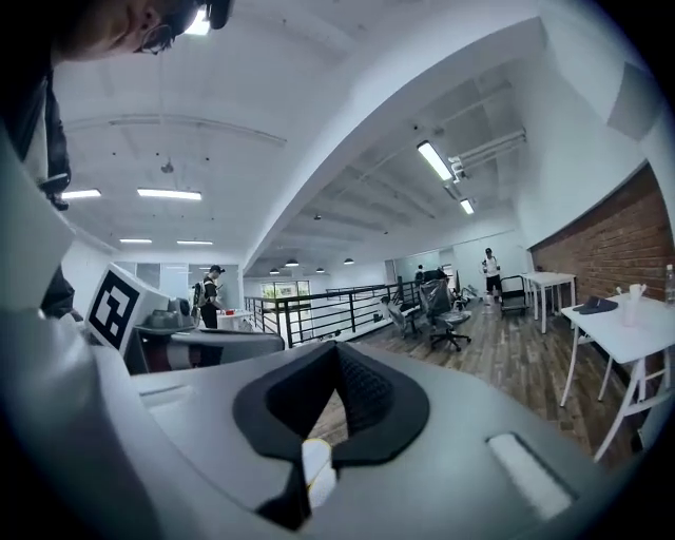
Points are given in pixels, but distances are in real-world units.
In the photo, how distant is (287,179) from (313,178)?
0.78 meters

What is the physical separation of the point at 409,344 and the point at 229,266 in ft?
19.57

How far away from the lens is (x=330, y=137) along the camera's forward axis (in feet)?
3.69

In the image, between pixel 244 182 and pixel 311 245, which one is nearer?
pixel 244 182

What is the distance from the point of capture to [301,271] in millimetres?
5423

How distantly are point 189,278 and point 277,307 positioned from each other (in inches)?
190.50

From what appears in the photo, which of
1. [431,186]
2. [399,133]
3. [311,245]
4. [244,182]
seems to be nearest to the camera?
[399,133]

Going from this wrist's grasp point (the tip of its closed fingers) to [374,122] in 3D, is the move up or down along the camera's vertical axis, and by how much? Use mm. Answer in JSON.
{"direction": "up", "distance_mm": 976}

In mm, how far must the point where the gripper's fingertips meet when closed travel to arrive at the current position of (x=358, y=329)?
3578

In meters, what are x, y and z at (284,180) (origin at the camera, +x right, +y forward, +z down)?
(-0.752, 2.035, -1.156)

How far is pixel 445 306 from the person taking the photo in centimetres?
223.4

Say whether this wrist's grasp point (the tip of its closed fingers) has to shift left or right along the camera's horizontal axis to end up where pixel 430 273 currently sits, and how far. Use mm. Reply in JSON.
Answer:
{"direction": "right", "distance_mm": 1590}

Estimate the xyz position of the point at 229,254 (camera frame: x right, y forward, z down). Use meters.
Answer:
(-3.963, 5.169, -0.301)

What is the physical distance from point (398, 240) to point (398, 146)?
12.765ft

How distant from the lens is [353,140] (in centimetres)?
98.6

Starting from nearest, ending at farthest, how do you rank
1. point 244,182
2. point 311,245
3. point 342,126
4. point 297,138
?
point 342,126
point 297,138
point 244,182
point 311,245

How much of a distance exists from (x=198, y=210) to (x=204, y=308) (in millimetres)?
3046

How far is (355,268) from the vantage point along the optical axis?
536.1 cm

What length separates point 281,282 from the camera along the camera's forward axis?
17.196 ft

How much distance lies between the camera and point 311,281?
17.539 feet

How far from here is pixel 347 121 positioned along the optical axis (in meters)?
0.95

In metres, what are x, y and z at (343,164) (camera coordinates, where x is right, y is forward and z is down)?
(0.047, 1.223, -0.839)

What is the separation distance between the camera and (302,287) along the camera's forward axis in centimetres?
527.5

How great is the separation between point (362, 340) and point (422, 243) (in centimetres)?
409.7

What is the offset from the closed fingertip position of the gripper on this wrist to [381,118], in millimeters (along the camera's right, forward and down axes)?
(288, 692, -985)

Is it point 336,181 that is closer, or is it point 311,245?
point 336,181

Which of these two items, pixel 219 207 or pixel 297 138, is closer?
pixel 297 138
